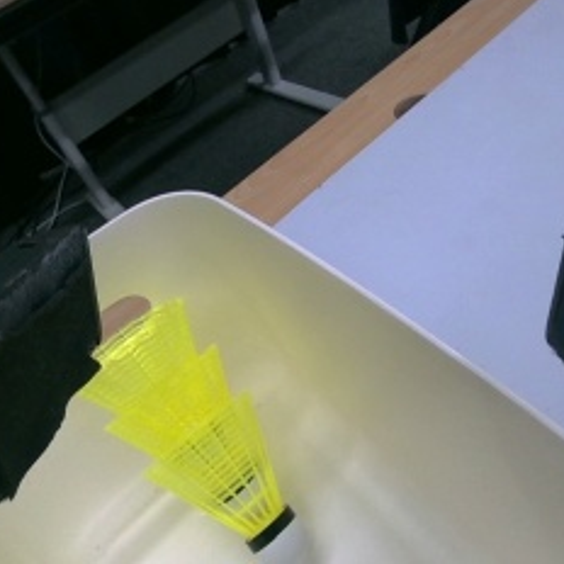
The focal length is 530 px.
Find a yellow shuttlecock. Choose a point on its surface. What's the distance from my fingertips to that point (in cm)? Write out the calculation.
Where the fingertips would meet: at (333, 282), depth ≈ 11.2 cm
Yellow shuttlecock: at (193, 431), depth ≈ 24.1 cm
Forward = object depth - fingertip depth = 24.1 - 11.2 = 12.9 cm
Right of the fingertips ≈ -5.3 cm
Down from the fingertips ≈ 7.1 cm
Straight-line distance = √(forward² + right² + down²) = √(12.9² + (-5.3)² + 7.1²) = 15.6 cm
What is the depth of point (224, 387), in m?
0.255
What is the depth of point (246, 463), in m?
0.246
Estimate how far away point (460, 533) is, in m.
0.235
